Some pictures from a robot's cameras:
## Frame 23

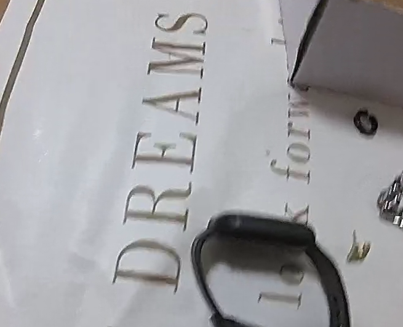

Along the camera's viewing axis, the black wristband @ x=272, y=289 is 156 millimeters out.
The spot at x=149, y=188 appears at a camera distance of 169 millimeters.
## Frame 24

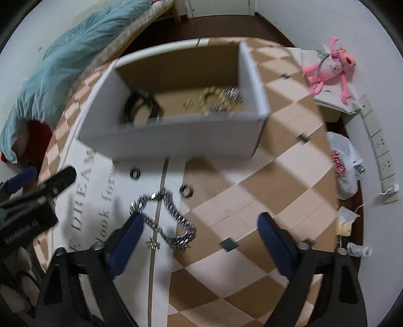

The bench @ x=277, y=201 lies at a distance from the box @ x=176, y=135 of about 115 millimeters.
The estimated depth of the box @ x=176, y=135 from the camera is 123 millimeters.
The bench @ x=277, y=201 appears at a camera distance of 140 millimeters.
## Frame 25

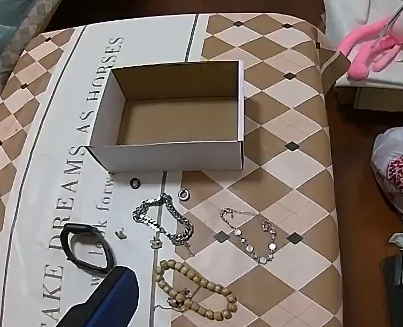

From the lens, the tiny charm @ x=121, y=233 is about 389 millimeters away.
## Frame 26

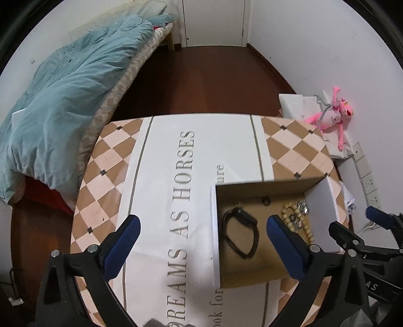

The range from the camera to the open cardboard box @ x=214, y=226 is 158 millimeters.
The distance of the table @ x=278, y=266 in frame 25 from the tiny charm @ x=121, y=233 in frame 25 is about 191 millimeters.
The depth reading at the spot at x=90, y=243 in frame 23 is 158 millimeters.
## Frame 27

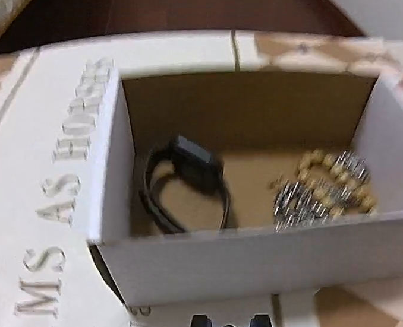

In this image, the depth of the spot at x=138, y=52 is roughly 377 millimeters.
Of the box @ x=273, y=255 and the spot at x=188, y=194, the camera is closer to the box @ x=273, y=255.
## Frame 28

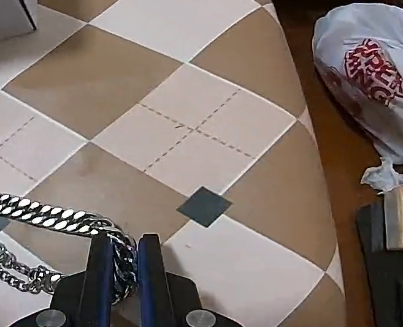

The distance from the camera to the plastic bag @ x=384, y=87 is 486 millimeters.
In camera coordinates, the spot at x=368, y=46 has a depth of 513 millimeters.
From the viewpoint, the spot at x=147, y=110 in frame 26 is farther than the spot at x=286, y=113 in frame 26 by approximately 300 millimeters.
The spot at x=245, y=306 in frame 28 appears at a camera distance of 126 millimeters.
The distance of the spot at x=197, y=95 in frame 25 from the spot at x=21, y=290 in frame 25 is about 366 millimeters.
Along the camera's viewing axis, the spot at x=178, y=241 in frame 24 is 143 millimeters out.
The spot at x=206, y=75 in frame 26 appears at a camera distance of 1234 millimeters.
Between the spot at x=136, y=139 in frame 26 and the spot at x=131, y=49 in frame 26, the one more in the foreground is the spot at x=136, y=139 in frame 26.
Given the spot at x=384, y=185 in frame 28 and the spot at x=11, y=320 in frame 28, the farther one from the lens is the spot at x=384, y=185 in frame 28.
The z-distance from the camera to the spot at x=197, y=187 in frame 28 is 139 millimeters.
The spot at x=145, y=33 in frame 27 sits 1389 millimeters from the camera.
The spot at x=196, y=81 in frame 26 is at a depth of 1178 millimeters.
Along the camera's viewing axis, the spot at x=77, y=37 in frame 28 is 159 millimeters out.
